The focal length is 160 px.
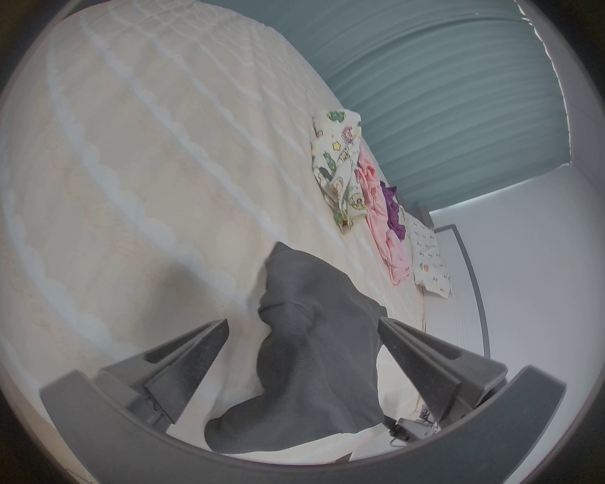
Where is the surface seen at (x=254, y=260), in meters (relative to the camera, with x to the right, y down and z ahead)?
(-0.043, 0.016, 0.144)

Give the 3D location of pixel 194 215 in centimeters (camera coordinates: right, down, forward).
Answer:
(-8.3, -2.1, 11.2)

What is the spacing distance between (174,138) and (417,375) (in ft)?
0.75

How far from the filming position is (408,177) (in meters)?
1.38

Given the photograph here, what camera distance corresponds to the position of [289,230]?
0.610ft

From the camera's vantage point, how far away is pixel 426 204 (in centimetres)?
152.3

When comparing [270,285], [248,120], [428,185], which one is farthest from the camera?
[428,185]

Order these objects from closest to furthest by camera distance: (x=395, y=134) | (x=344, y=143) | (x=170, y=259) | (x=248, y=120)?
1. (x=170, y=259)
2. (x=248, y=120)
3. (x=344, y=143)
4. (x=395, y=134)

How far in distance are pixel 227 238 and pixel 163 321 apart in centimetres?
7.9

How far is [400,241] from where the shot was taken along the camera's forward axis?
45.2cm

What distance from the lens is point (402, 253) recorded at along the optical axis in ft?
1.47

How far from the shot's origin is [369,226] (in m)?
0.42

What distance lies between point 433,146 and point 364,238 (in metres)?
1.47

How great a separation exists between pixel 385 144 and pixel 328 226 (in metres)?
1.47

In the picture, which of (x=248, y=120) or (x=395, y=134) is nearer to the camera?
(x=248, y=120)

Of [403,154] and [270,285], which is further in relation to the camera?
[403,154]

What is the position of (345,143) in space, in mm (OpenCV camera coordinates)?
(93, -211, 311)

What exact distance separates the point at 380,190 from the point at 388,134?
1181mm

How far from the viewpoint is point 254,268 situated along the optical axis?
14.2 centimetres

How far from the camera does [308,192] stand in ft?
0.78

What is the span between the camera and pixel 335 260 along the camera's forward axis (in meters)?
0.24

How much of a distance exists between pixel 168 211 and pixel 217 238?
0.142ft

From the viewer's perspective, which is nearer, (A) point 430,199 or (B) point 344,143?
(B) point 344,143
